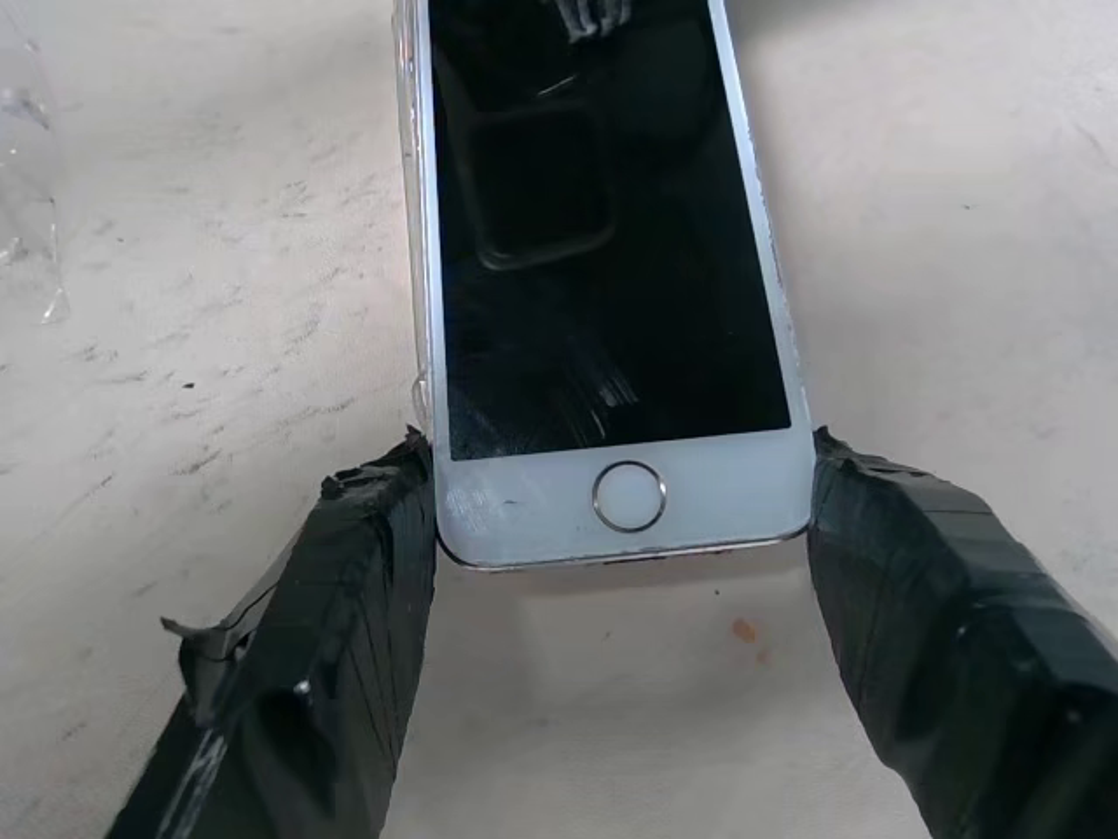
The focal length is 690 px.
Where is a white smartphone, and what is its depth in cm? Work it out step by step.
Location: (615, 388)
Edges: (420, 287), (775, 257)
Apparent size = sqrt((775 - 420)**2 + (287 - 257)**2) = 356 px
Physical size ~ 5.6 cm
Depth = focal length * physical size / apparent size = 690 * 5.6 / 356 = 10.9 cm
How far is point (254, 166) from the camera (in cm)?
12.5
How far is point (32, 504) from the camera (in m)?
0.11
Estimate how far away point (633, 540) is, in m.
0.10
